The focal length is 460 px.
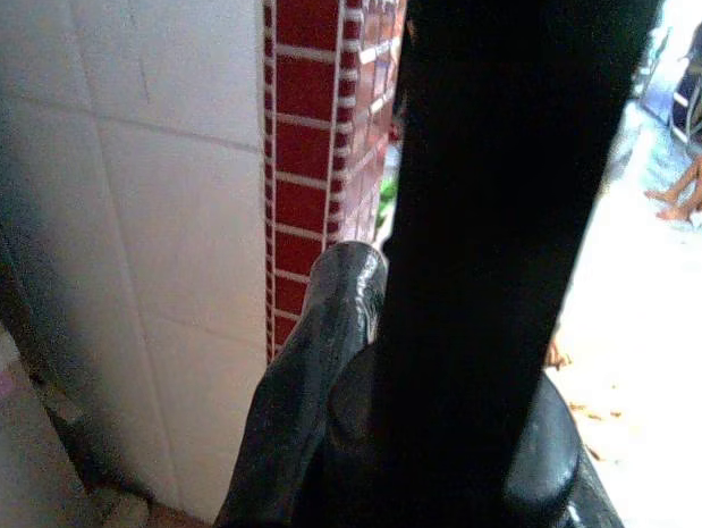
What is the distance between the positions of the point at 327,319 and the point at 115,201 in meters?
0.47

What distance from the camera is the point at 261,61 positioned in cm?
34.3

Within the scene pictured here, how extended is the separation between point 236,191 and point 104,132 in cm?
13.7

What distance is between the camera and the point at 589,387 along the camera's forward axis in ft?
3.63

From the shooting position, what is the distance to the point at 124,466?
823mm

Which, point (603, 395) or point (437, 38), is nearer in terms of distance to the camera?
point (437, 38)

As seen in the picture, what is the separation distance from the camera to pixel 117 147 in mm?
434

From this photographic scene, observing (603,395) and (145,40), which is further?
(603,395)

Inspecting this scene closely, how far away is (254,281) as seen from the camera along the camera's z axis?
0.47m

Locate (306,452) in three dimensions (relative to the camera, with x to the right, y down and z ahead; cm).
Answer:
(-0.6, 2.4, 6.0)

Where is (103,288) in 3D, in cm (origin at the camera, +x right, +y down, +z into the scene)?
(-29.7, 3.0, 56.1)

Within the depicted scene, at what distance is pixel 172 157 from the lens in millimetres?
419

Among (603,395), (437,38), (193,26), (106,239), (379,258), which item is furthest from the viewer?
(603,395)

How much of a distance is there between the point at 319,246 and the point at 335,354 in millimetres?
346

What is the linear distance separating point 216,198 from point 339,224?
0.395 feet

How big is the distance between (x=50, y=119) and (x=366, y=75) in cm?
30.9

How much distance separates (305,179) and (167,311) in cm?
27.0

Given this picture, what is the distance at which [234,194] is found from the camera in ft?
1.38

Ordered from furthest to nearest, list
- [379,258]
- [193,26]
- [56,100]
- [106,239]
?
1. [106,239]
2. [56,100]
3. [193,26]
4. [379,258]

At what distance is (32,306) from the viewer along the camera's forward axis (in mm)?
632

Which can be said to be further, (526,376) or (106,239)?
(106,239)

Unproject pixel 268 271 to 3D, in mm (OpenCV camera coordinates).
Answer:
(-80, 7, 450)

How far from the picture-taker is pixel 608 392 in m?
1.10
